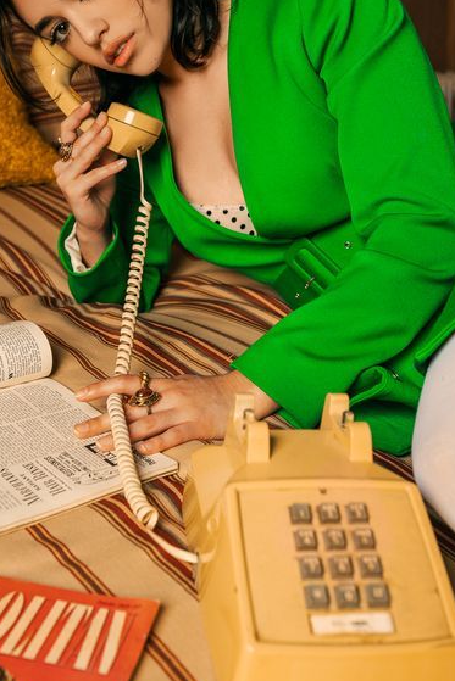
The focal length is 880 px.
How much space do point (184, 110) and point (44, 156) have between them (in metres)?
0.58

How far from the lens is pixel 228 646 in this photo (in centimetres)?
61

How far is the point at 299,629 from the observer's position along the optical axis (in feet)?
1.92

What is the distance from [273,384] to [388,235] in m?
0.22

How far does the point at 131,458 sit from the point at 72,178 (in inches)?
21.0

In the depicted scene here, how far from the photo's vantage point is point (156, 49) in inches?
46.9

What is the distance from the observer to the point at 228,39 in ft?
4.14

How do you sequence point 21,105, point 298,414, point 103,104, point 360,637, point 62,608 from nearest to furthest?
point 360,637
point 62,608
point 298,414
point 103,104
point 21,105

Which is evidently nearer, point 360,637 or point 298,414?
point 360,637

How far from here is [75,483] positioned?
33.7 inches

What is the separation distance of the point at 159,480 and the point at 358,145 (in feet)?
1.55

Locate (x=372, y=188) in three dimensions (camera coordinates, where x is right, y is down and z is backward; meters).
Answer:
(0.17, -0.18, -1.05)

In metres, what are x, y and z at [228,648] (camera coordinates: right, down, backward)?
(0.00, 0.20, -0.61)

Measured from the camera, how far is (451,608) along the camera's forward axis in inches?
24.1

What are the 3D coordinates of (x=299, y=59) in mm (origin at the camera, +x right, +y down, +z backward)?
(98, -378, -1150)

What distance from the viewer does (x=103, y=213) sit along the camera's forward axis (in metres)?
1.32

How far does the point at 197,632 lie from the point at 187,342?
22.2 inches

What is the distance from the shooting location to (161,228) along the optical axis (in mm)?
1444

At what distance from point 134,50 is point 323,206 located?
13.4 inches

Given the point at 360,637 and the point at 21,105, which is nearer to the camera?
the point at 360,637

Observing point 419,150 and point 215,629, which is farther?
point 419,150

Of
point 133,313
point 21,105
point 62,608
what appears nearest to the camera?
point 62,608

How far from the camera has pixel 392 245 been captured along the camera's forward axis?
1013 mm
